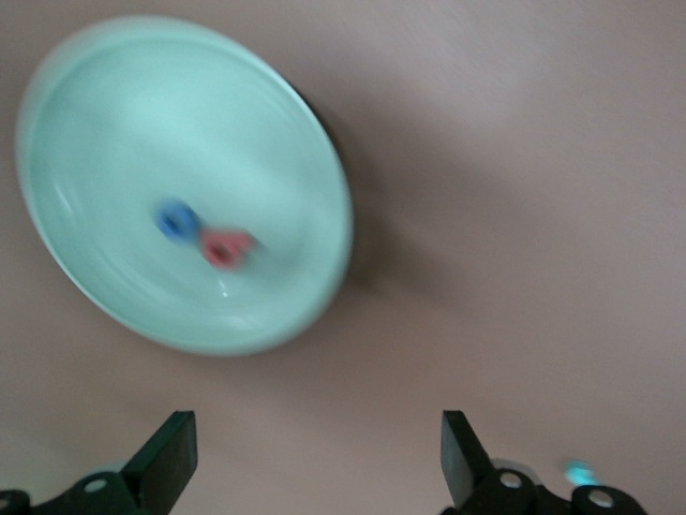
the green plate at (119, 97) z-depth: 241 mm
